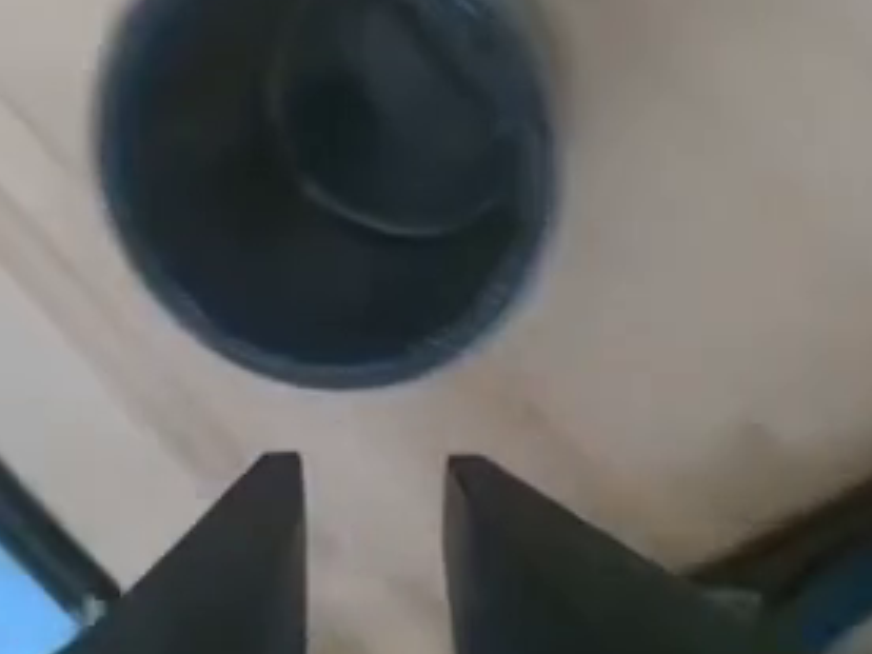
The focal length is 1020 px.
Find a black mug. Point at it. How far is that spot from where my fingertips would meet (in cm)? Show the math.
Where the fingertips would meet: pixel (401, 511), depth ≈ 10.9 cm
Black mug: pixel (330, 153), depth ≈ 30.5 cm
Forward = object depth − fingertip depth = 30.5 − 10.9 = 19.6 cm
Right of the fingertips ≈ -0.2 cm
Down from the fingertips ≈ -7.3 cm
Total distance = √(forward² + right² + down²) = √(19.6² + (-0.2)² + (-7.3)²) = 20.9 cm
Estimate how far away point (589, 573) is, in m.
0.074
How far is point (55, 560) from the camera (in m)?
0.411
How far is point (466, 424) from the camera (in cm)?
32.4
